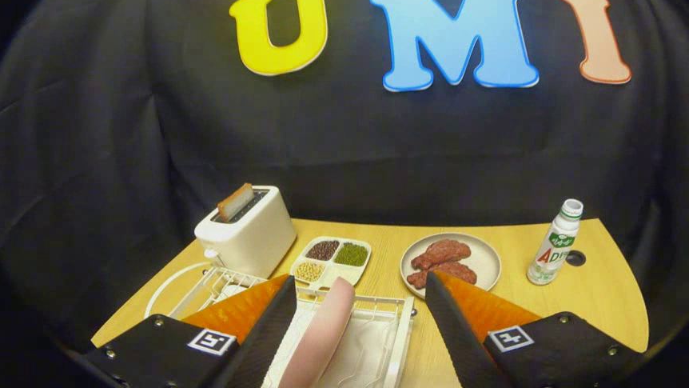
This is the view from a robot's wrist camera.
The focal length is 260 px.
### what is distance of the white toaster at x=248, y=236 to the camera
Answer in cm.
50.1 centimeters

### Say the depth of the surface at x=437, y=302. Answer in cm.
12.3 centimeters

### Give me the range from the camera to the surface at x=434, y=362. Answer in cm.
29.5 centimeters

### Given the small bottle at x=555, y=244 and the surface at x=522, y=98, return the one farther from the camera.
the surface at x=522, y=98

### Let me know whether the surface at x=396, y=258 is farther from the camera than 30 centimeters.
yep

